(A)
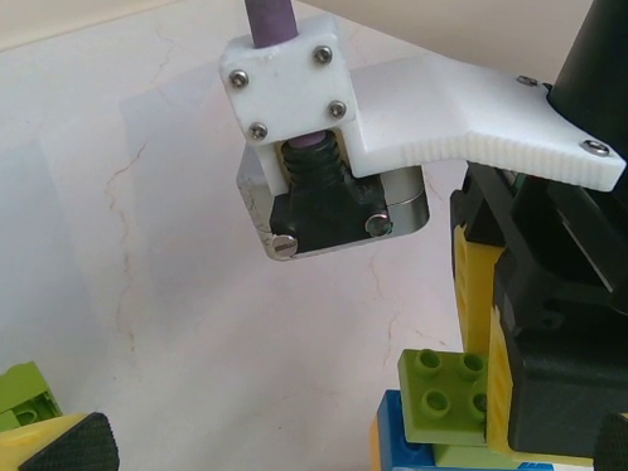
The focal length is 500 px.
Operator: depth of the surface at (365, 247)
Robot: 14.5 in
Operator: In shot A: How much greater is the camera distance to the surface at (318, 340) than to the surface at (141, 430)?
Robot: 2.0 in
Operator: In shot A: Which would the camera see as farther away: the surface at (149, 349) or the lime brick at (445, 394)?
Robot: the surface at (149, 349)
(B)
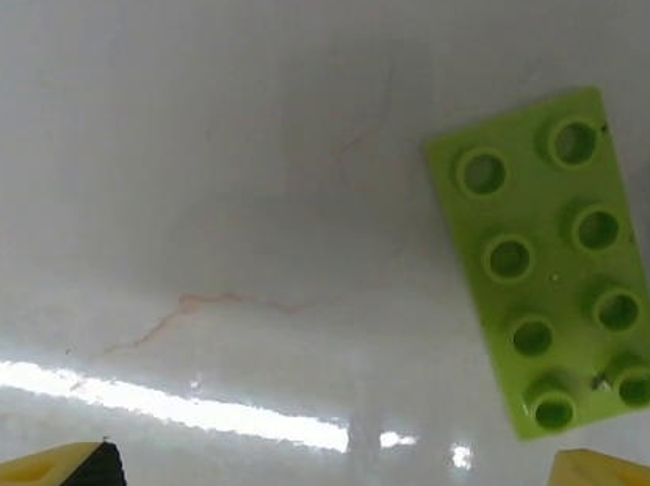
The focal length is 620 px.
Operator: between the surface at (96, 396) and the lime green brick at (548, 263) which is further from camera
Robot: the surface at (96, 396)
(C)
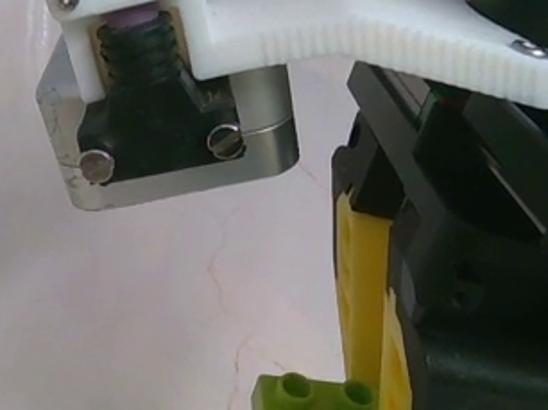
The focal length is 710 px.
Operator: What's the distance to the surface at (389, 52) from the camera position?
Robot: 4.0 in
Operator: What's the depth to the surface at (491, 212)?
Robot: 4.4 in
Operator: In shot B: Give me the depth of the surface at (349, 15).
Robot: 4.5 in
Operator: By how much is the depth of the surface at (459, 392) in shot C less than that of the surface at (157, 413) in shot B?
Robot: 0.9 in
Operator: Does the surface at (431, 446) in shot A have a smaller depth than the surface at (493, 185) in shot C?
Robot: no
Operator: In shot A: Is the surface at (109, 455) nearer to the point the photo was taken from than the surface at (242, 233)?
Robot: yes
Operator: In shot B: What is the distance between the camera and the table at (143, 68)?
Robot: 4.6 in
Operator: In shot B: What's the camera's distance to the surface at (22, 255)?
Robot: 5.0 in
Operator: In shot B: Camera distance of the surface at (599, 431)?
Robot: 5.1 in
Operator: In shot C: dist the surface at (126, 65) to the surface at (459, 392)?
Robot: 2.8 in
